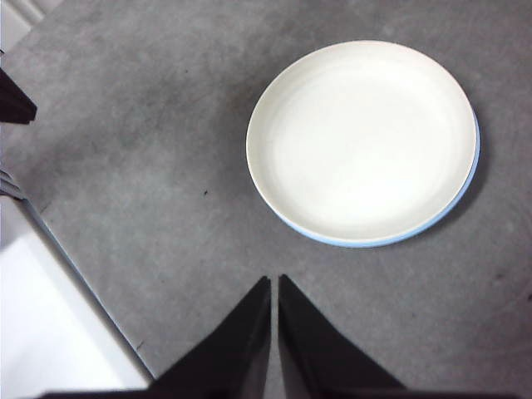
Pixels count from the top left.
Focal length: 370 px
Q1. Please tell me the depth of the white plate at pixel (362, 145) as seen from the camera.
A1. approximately 36.1 cm

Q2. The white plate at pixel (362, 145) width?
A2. approximately 20.1 cm

